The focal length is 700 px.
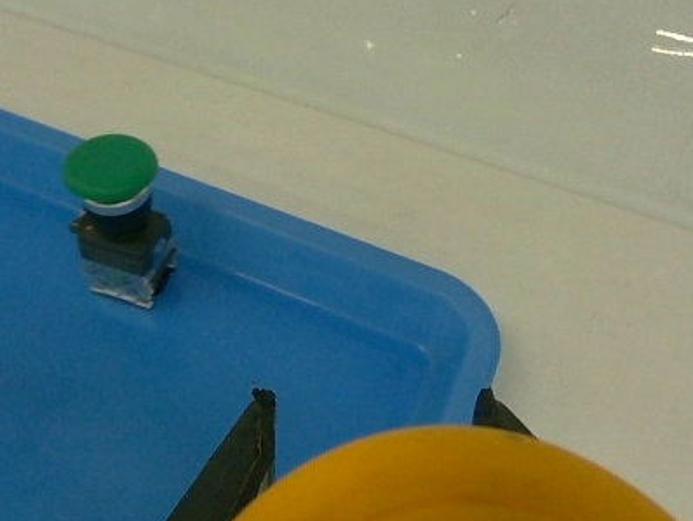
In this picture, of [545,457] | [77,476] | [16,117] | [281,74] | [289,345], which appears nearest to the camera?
[545,457]

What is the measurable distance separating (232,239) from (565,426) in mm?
171

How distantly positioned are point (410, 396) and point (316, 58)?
238mm

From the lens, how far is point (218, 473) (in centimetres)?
8.2

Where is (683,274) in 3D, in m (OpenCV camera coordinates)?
(0.177, 0.007, 0.376)

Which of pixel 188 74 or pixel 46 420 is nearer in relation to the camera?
pixel 46 420

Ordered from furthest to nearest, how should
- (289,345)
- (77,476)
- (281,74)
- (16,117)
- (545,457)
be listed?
1. (281,74)
2. (16,117)
3. (289,345)
4. (77,476)
5. (545,457)

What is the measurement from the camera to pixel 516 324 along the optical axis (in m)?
0.339

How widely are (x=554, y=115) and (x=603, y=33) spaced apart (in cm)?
5.1

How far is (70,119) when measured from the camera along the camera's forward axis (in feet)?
1.349

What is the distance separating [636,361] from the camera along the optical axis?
1.094 ft

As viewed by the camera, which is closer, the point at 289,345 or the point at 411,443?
the point at 411,443

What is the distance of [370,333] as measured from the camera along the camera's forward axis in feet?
1.063

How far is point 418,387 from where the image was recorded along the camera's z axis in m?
0.309

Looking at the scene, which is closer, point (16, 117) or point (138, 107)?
point (16, 117)

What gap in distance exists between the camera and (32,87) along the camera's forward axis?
430mm

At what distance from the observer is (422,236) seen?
0.374m

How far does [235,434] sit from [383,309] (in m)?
0.232

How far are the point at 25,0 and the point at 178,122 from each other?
0.183 metres

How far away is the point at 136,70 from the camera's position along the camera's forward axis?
17.83 inches

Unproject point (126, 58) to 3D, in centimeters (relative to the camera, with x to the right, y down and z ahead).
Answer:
(-15.0, -13.7, 46.1)

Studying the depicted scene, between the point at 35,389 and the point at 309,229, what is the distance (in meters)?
0.139

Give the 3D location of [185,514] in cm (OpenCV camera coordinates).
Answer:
(-1.8, 2.8, 7.6)
